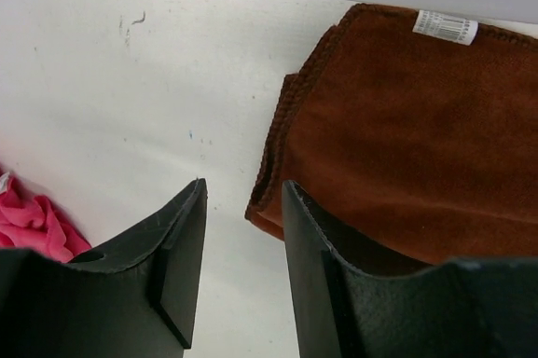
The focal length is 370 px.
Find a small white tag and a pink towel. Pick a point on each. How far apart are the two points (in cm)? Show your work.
Small white tag: at (433, 24), depth ≈ 16.4 cm
Pink towel: at (14, 221), depth ≈ 44.7 cm
Difference across the image ≈ 39.9 cm
Depth difference = 44.7 - 16.4 = 28.3 cm
Distance = √(difference across the image² + depth difference²) = √(39.9² + 28.3²) = 48.9 cm
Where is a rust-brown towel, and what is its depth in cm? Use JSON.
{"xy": [406, 130], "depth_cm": 18.8}
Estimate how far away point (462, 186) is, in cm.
18.1
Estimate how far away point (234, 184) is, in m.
0.275
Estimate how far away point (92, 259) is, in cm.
7.0
